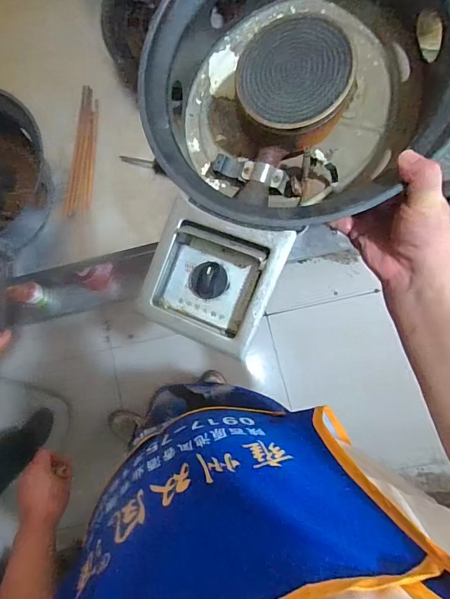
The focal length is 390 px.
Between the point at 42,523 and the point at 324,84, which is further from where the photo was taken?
the point at 42,523

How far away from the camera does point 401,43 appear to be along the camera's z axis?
1.651 feet

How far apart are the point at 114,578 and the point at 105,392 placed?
1209mm

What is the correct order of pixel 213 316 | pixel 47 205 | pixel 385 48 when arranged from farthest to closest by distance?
pixel 47 205, pixel 385 48, pixel 213 316

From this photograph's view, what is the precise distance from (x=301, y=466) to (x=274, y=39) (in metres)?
0.420

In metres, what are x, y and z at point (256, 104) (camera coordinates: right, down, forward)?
(0.025, -0.216, 0.436)

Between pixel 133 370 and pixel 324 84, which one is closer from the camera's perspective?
pixel 324 84

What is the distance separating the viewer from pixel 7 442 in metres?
1.275

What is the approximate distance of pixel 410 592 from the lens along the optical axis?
221 millimetres

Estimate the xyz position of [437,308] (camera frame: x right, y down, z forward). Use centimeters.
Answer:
(18.3, 0.7, 40.8)

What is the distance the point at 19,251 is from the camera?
0.685 m

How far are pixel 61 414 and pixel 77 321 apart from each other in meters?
0.359

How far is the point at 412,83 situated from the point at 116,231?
48.9cm

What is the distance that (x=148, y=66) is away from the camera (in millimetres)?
429

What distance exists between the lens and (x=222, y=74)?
1.730 feet

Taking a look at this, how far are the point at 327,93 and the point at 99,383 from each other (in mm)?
1265

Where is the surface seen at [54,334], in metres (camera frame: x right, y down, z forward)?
(-0.681, 0.133, 1.387)

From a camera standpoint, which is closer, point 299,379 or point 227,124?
point 227,124

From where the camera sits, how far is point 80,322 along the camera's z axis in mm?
1411

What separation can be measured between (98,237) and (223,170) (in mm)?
322

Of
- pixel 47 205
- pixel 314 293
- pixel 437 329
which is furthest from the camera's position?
pixel 314 293

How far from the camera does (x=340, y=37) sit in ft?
1.378

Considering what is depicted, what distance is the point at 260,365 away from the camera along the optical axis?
1.480 metres
